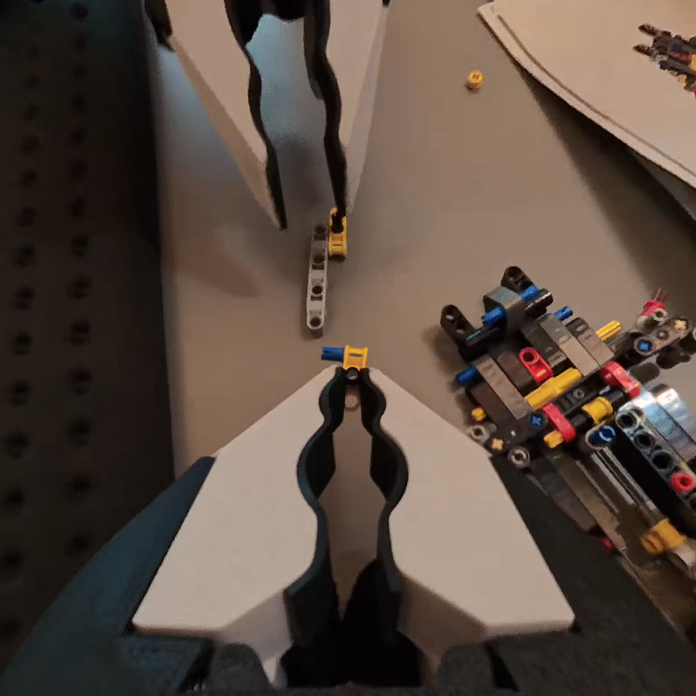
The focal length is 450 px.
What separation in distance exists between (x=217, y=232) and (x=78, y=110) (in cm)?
8.9

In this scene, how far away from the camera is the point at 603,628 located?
5.6 cm

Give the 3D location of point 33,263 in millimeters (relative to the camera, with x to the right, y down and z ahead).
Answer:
(-134, -33, 203)

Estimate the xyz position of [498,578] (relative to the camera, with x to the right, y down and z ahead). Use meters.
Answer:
(0.024, 0.037, 0.064)

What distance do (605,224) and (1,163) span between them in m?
0.284

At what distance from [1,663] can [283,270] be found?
0.180 metres

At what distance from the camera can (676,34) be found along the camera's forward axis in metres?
0.269

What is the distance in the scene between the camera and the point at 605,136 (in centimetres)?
24.3

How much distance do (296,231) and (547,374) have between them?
0.133 meters

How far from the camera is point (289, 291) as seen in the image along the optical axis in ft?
0.701

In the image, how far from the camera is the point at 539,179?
0.766 feet

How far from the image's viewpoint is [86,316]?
7.44 inches

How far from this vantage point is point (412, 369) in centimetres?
19.2

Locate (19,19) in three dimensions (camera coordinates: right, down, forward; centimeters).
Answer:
(-17.4, -16.9, 27.5)

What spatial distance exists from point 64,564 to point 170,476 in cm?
4.4

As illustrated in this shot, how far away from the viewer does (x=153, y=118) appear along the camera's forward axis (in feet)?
0.881

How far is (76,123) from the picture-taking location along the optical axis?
238 mm
